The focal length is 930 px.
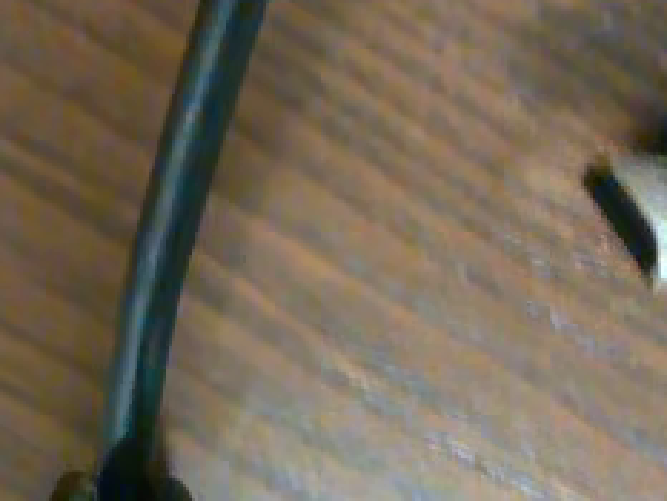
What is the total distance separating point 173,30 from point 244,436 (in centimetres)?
4.3

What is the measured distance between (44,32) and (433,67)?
0.130ft

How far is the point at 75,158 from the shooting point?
9.1 cm

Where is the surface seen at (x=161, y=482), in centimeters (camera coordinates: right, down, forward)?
(-1.7, 2.2, 8.8)

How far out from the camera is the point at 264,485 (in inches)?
4.00

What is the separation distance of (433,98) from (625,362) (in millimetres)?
35

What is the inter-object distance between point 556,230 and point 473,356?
0.02 m

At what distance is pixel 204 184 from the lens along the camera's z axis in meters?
0.09

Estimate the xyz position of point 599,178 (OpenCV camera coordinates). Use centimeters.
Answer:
(2.6, -0.7, 10.0)

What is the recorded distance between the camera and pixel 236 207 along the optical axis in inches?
3.76

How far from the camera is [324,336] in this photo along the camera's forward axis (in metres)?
0.10

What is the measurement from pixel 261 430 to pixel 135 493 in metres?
0.02

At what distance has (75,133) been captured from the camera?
0.09 metres

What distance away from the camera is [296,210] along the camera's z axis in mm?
97

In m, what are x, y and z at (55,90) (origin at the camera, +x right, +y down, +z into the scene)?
(-0.028, -0.016, 0.089)

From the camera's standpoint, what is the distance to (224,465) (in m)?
0.10

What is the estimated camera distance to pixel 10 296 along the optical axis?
92 mm
